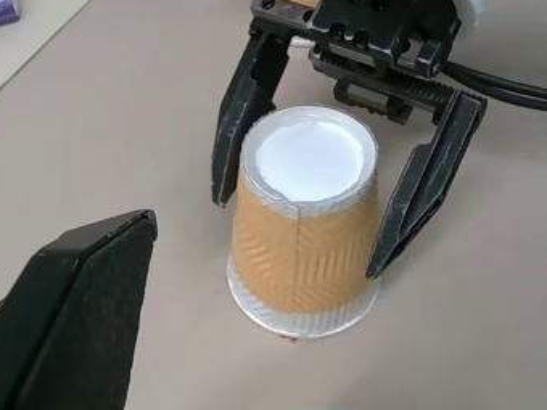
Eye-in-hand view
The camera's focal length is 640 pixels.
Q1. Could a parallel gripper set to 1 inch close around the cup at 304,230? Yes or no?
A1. no

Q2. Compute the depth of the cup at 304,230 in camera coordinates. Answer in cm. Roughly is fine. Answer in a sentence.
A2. The estimated depth of the cup at 304,230 from the camera is 23 centimetres.

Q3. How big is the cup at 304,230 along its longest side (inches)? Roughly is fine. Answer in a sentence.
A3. The longest side of the cup at 304,230 is approximately 4 inches.

